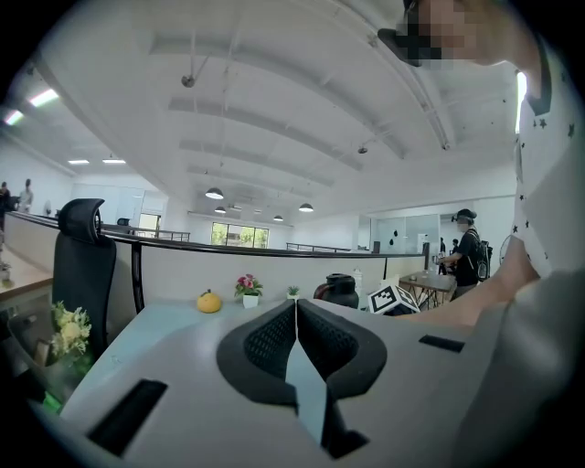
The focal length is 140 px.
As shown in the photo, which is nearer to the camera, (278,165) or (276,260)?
(276,260)

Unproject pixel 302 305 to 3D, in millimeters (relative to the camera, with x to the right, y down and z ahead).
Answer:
(7, 53, 94)

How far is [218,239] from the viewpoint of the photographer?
5232 millimetres

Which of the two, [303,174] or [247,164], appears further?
[303,174]

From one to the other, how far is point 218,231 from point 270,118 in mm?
4500

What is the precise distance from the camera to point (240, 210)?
577.0cm

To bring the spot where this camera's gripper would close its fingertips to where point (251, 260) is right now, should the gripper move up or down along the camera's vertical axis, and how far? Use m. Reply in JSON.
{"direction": "down", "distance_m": 0.077}

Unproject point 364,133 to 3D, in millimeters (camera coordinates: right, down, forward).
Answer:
(1663, -2301, 2591)

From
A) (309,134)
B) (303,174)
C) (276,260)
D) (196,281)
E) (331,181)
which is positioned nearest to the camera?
(196,281)

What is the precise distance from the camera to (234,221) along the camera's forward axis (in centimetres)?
554.6

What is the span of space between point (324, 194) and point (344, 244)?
2227mm

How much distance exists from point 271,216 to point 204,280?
568.4 centimetres

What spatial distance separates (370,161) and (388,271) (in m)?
3.76

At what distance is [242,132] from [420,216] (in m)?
6.09

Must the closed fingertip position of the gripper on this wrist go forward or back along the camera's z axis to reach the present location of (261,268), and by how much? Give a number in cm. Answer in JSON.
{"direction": "forward", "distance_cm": 54.7}

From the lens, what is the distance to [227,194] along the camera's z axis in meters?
5.46

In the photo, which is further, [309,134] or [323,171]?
[323,171]

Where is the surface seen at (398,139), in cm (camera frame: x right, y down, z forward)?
(248.9, -220.9, 241.2)

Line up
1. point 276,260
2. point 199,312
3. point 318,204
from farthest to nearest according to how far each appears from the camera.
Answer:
point 318,204 → point 276,260 → point 199,312

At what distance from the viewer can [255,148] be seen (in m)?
3.52

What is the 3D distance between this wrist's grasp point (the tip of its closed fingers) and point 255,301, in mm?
536

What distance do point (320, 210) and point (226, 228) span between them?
397.2 centimetres

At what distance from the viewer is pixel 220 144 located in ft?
10.68

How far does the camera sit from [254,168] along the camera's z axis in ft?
14.05

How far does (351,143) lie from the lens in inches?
120.66

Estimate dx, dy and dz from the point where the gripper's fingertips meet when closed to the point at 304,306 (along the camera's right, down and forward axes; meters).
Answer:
(0.001, -0.001, -0.019)

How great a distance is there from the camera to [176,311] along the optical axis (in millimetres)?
402
